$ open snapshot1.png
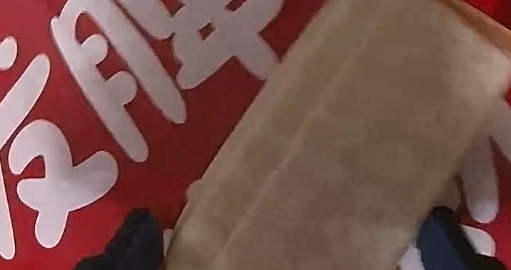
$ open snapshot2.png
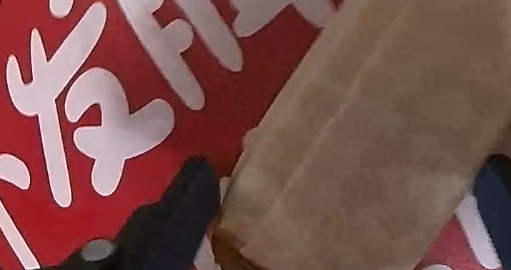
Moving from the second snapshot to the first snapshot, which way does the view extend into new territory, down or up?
up
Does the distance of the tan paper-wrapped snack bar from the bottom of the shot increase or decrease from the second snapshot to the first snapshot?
decrease
